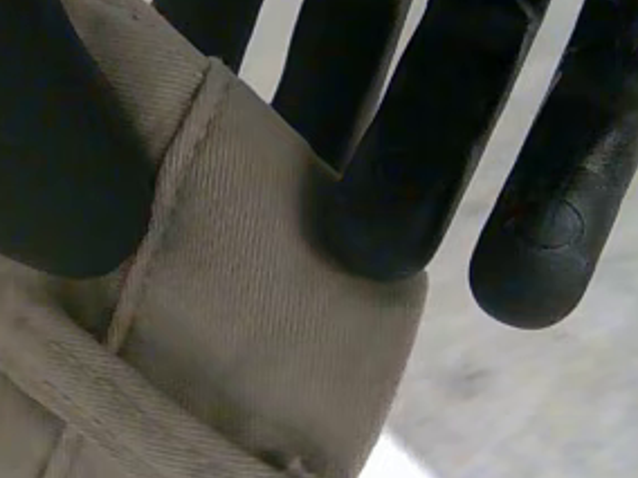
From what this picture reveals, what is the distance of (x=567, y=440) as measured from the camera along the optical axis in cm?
61.5

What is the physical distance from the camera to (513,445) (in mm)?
627

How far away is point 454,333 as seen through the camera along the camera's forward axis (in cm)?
63.6

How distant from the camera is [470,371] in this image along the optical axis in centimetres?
63.4

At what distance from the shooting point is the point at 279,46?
0.67m

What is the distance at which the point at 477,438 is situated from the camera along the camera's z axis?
0.64 meters

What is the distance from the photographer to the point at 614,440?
605 mm
